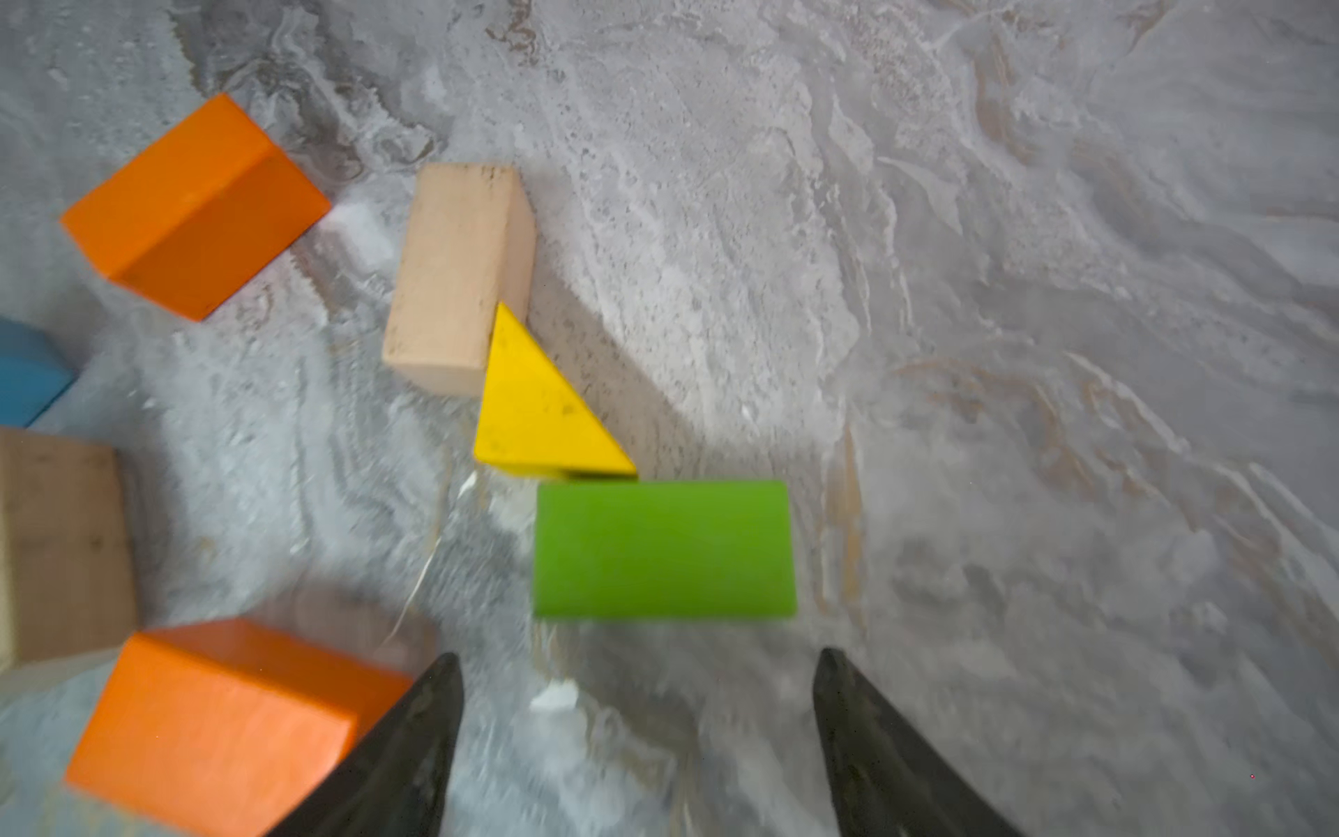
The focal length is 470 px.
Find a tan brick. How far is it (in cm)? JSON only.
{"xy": [457, 275], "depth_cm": 12.9}
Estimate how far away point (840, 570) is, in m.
0.13
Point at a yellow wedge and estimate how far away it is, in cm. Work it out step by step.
Position in the image: (533, 406)
Edge pixels: (478, 461), (571, 386)
Apparent size = sqrt((571 - 478)^2 + (461 - 386)^2) = 119 px
True size: about 2.9 cm
Depth = focal length * true size / apparent size = 470 * 2.9 / 119 = 11.5 cm
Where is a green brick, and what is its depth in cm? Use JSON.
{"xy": [663, 548], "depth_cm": 10.9}
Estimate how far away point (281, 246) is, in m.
0.17
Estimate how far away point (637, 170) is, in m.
0.17
